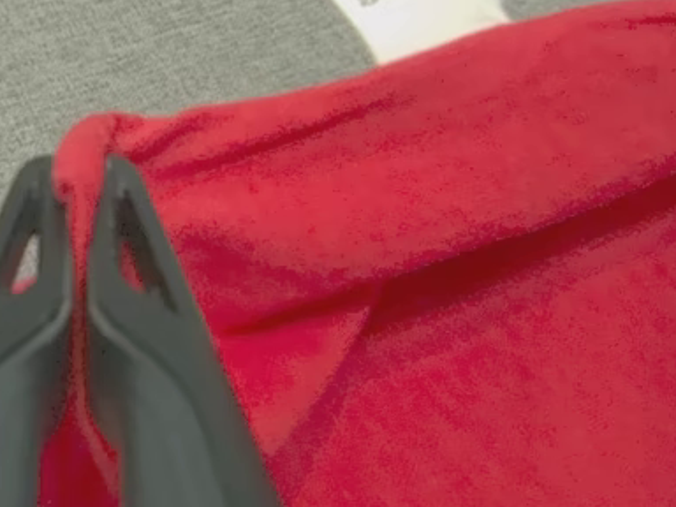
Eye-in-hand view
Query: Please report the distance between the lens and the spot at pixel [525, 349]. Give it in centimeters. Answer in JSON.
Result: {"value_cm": 15.7}
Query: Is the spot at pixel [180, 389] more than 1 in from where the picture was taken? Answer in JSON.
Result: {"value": true}
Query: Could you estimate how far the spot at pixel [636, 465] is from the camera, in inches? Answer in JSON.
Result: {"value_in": 6.0}
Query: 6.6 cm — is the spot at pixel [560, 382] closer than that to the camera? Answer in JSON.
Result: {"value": false}
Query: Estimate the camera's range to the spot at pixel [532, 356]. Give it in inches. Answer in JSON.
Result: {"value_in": 6.2}
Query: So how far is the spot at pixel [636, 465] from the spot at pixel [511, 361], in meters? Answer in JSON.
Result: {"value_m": 0.022}
